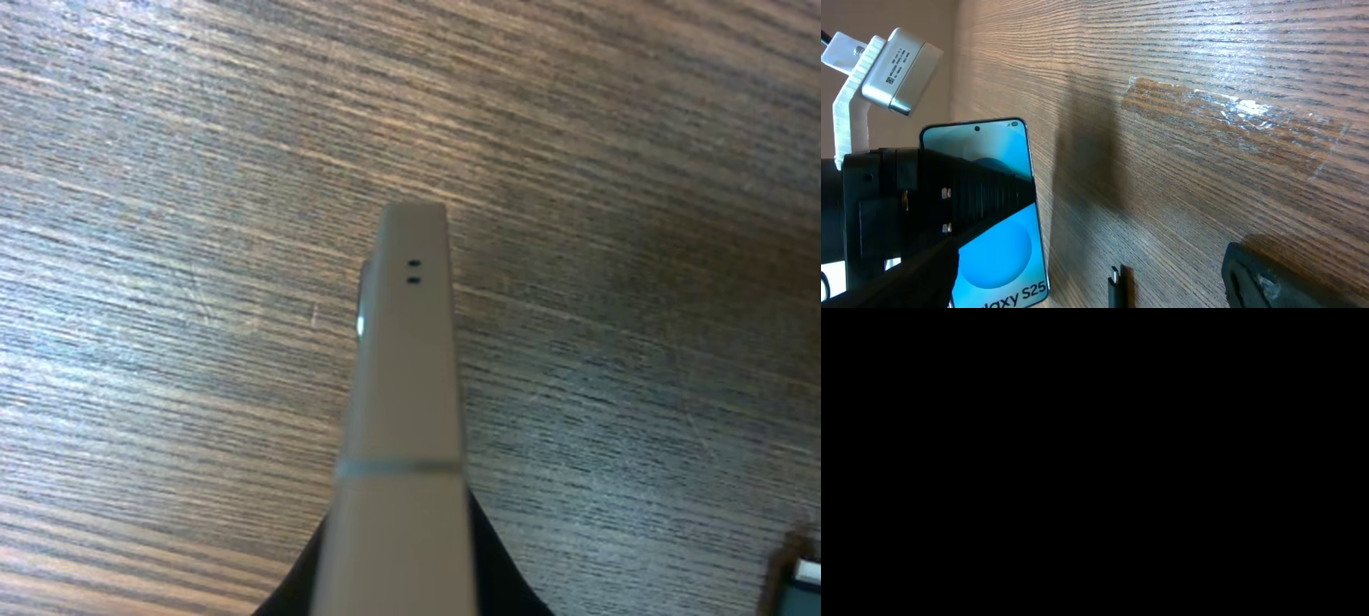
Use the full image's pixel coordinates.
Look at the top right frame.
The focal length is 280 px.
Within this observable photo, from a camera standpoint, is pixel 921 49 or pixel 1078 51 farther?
pixel 1078 51

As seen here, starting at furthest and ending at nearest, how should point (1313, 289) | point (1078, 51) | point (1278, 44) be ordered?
point (1078, 51), point (1278, 44), point (1313, 289)

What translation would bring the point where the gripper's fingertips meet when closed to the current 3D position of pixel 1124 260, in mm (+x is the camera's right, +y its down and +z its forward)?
(17, 21, 51)

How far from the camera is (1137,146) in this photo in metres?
0.138

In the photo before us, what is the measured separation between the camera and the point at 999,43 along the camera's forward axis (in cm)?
33.7

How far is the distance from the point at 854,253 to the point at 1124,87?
0.473ft

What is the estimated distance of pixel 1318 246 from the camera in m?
0.077

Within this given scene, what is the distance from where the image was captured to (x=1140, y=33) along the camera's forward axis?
0.137 meters

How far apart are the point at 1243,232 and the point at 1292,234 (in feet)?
0.050

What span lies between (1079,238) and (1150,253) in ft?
0.212

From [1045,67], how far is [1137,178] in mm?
136

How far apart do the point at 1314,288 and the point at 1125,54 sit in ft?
0.399

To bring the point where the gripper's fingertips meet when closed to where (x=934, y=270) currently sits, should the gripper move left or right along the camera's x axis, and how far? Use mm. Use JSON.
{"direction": "left", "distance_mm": 46}

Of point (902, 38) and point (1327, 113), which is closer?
point (1327, 113)

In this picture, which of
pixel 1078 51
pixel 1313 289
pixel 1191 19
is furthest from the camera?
pixel 1078 51

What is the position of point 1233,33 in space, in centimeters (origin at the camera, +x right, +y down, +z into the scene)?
(5.0, -4.3, 9.8)

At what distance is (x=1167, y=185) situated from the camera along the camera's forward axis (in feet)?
0.401

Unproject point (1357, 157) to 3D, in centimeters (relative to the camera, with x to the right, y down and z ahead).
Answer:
(6.8, 0.1, 7.1)

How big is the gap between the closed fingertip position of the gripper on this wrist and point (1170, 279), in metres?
0.047

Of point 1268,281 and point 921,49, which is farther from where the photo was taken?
point 921,49

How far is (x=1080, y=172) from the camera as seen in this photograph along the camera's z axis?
18.3 cm

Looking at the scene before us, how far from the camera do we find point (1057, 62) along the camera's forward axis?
20.9 cm

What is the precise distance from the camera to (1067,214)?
0.196 m

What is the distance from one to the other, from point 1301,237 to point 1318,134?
0.030 m

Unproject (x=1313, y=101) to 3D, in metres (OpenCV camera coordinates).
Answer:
(0.063, -0.015, 0.079)

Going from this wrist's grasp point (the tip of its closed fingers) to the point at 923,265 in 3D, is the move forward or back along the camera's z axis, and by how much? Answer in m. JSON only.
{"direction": "back", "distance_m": 0.019}

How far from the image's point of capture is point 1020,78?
10.87 inches
